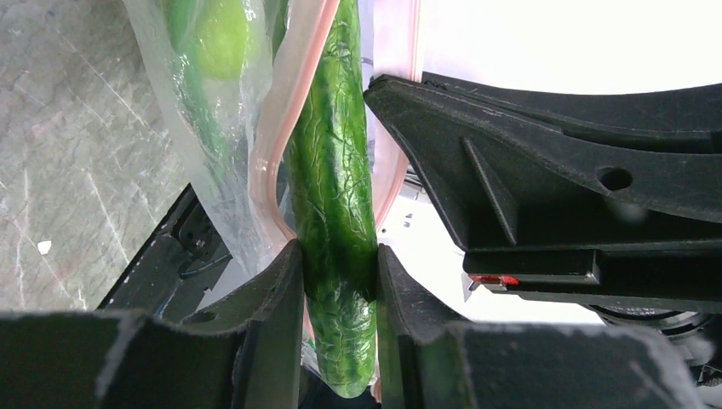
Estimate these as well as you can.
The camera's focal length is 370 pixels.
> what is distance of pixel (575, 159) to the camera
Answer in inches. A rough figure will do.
~4 inches
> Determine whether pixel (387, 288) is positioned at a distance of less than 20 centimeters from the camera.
Yes
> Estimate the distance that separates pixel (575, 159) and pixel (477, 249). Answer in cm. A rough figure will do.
~6 centimeters
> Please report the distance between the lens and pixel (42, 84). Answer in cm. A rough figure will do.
~23 centimeters
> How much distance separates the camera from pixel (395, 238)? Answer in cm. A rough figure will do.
~40 centimeters
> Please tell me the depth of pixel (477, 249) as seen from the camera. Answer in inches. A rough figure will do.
~6 inches
